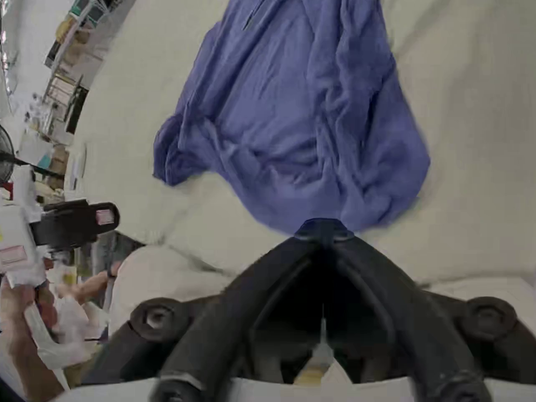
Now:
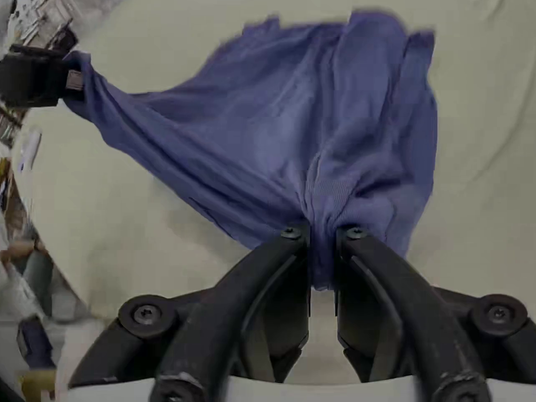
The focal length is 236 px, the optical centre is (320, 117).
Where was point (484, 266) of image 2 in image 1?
out of view
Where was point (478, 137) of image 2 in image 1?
out of view
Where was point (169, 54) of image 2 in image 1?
[180, 13]
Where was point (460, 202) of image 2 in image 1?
out of view
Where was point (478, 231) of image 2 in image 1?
out of view
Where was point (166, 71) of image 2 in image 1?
[182, 21]
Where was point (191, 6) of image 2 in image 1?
out of view
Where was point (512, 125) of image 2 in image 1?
out of view
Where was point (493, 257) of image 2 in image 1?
out of view
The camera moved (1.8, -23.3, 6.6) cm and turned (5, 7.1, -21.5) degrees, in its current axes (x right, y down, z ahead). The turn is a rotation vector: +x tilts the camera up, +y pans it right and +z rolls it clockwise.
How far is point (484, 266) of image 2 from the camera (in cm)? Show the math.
In image 1: out of view, so can't triangulate
Estimated depth ≈ 20.7 cm
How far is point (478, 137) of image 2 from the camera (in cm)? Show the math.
In image 1: out of view, so can't triangulate
Estimated depth ≈ 30.4 cm
